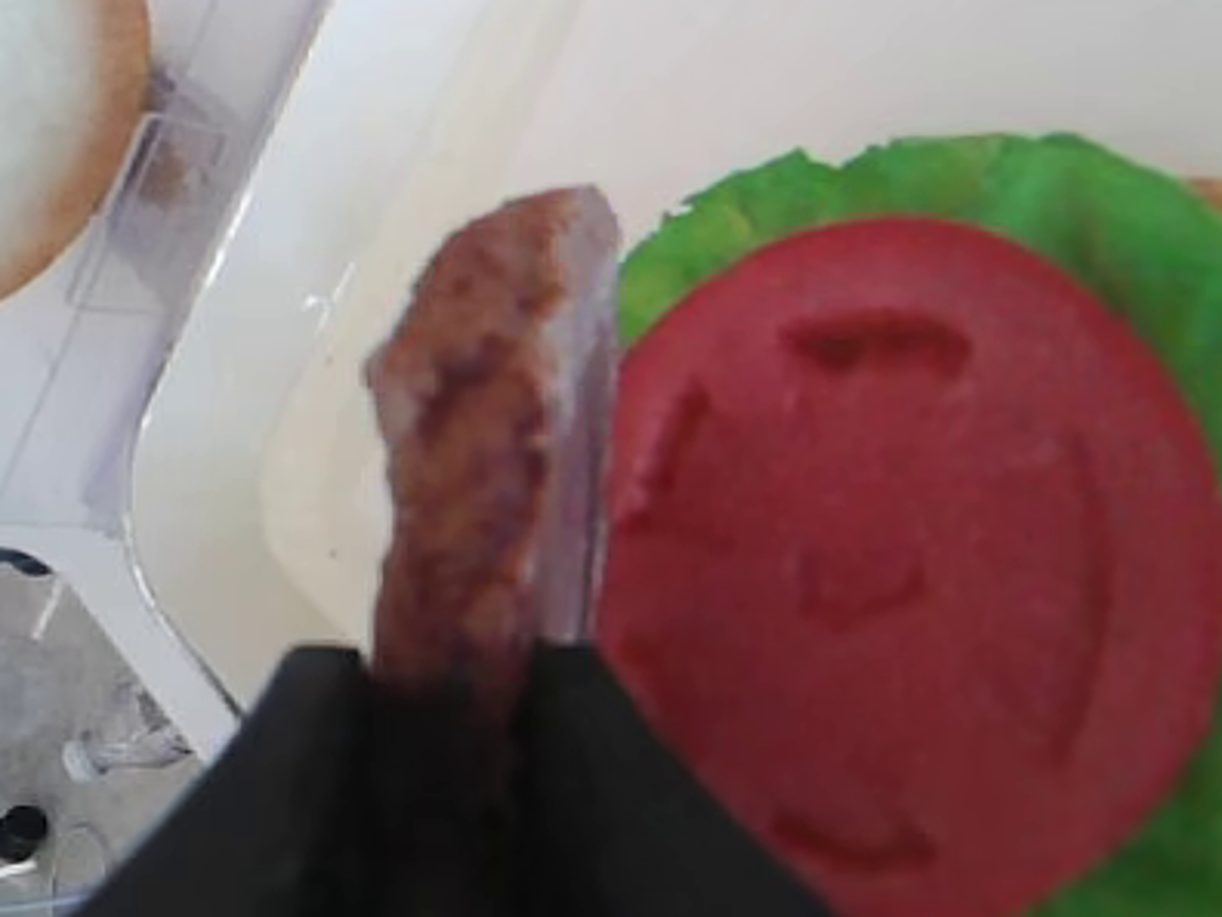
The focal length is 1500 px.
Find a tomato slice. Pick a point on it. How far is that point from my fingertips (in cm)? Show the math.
Where the fingertips would meet: at (438, 746), depth ~ 12.2 cm
Tomato slice: at (924, 548), depth ~ 16.9 cm
Ahead = object depth - fingertip depth = 16.9 - 12.2 = 4.7 cm
Right of the fingertips ~ 5.4 cm
Down from the fingertips ~ -1.3 cm
Distance = sqrt(ahead**2 + right**2 + down**2) = sqrt(4.7**2 + 5.4**2 + (-1.3)**2) = 7.3 cm
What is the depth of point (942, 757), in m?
0.165
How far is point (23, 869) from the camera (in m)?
2.050
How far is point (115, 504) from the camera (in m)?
0.301
